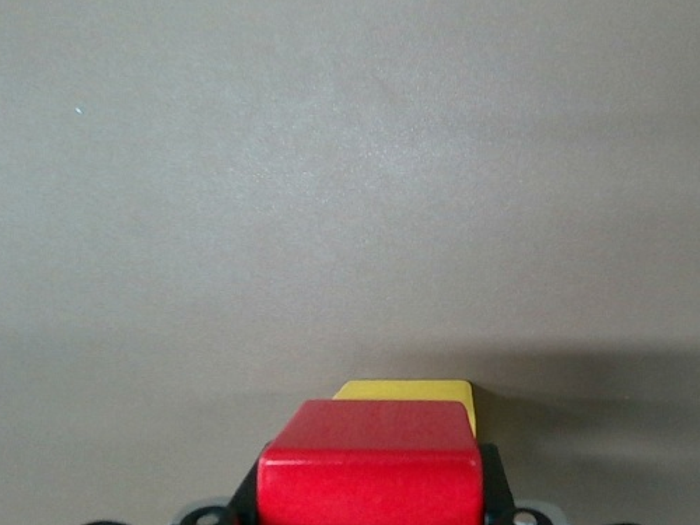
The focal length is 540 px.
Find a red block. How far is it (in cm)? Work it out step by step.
Position in the image: (371, 504)
Edge pixels: (258, 498), (482, 498)
Span in the image = 482 - 258 = 224 px
Physical span ≈ 4.8 cm
Distance = focal length * physical span / span in the image = 540 * 4.8 / 224 = 11.6 cm
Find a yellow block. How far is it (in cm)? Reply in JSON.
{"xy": [359, 389], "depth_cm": 20.7}
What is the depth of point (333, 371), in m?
0.219
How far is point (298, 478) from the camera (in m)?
0.117
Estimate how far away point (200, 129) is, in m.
0.220
